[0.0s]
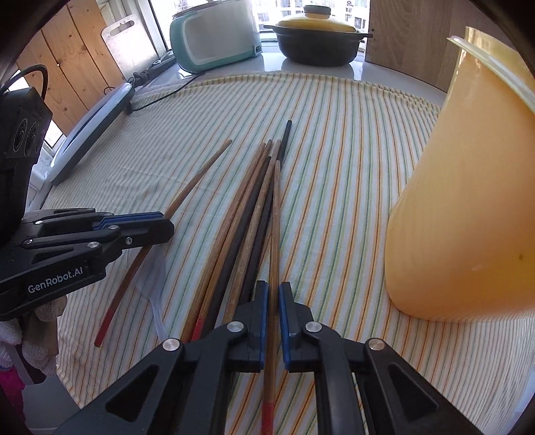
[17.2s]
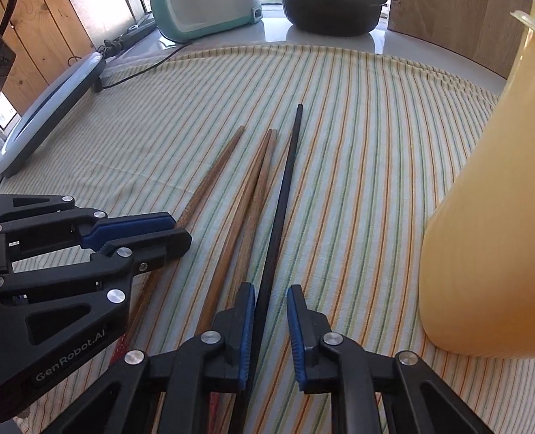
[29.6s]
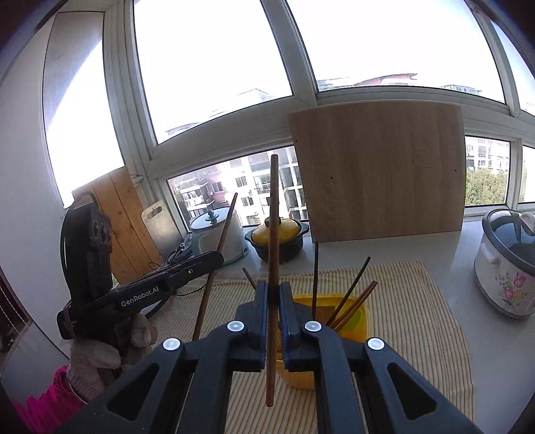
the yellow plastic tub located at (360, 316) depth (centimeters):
24.3
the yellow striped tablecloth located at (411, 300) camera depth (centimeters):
34.3
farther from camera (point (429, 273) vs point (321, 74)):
point (321, 74)
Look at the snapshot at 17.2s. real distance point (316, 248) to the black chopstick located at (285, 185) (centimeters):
4.4
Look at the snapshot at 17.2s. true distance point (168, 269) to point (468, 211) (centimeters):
15.6
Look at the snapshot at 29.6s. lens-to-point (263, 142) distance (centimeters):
58.7
